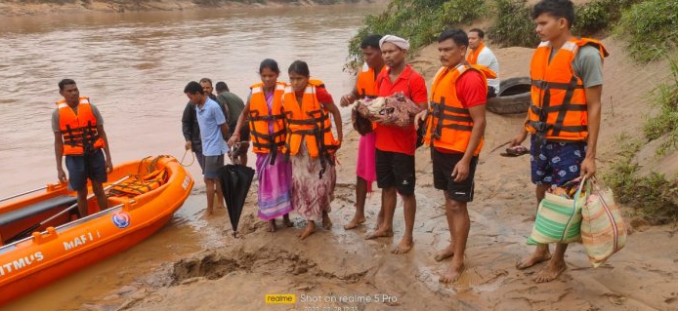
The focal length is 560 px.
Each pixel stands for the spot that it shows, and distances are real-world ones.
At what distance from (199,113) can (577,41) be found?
3784 millimetres

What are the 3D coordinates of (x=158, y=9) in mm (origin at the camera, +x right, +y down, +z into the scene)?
(-12765, -10376, 39337)

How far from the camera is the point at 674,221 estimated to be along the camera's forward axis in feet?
12.6

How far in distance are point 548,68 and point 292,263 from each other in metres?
2.35

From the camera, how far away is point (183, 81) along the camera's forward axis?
15063mm

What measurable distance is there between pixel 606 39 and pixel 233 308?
23.0ft

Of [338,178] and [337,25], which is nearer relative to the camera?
[338,178]

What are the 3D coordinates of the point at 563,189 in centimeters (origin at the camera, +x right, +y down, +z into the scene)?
(129, 20, 324)

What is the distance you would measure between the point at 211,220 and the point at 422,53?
23.7 ft

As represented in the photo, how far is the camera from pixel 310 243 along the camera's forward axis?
459cm

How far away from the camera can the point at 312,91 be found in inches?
173

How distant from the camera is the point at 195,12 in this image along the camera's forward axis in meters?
39.7

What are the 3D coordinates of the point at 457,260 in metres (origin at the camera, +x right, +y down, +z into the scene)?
(0.78, 0.70, 3.71)

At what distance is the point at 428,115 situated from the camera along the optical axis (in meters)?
3.71

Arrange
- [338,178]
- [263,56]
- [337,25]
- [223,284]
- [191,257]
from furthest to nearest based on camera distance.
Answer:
[337,25] > [263,56] > [338,178] > [191,257] > [223,284]

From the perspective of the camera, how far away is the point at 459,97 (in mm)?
3446

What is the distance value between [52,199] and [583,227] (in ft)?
16.1

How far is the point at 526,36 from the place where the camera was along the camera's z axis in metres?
10.6

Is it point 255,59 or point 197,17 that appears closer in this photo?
point 255,59

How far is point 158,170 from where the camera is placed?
6.62 m

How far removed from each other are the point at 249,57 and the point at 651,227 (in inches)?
660

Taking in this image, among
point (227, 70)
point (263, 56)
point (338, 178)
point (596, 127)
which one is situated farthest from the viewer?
point (263, 56)

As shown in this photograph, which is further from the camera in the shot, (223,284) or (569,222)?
(223,284)
